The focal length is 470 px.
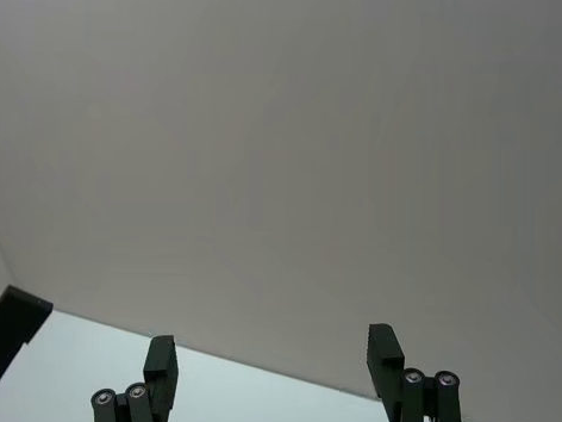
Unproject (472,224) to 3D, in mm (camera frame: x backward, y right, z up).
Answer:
(-340, 136, -10)

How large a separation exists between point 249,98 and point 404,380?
291 millimetres

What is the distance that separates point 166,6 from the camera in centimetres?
38.9

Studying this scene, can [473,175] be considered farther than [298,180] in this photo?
No

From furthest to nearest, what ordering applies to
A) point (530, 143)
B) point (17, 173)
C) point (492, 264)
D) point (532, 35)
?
point (17, 173) > point (492, 264) > point (530, 143) > point (532, 35)

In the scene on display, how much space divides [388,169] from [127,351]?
0.44 metres

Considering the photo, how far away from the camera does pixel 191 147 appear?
449 mm

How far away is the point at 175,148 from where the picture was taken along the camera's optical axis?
0.46 meters

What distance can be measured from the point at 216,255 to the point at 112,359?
23.8 centimetres

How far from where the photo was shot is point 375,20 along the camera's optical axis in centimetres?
30.9

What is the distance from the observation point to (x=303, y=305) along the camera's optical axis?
0.47 metres

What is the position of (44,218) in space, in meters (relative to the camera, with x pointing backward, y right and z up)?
(-0.671, -0.347, -0.011)

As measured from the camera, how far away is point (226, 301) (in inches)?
20.90

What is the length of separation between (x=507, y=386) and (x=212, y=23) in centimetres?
38.0

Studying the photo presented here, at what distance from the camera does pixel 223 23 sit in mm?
368

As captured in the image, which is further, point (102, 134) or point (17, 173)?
point (17, 173)

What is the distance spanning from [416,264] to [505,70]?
160 millimetres

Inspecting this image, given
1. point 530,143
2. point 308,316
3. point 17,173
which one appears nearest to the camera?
point 530,143

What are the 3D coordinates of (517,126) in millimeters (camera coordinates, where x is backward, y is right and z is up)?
(-295, 146, 52)

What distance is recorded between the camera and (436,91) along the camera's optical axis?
1.016ft

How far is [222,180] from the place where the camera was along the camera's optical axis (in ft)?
1.47

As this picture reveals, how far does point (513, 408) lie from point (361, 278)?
163 mm

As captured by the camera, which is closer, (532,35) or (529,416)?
(532,35)
